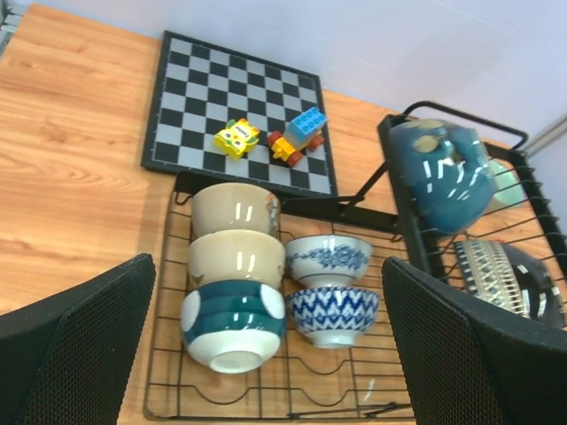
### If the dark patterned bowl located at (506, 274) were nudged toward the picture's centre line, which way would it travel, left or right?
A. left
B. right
A

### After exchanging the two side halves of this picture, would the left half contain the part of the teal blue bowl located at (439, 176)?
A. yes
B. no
A

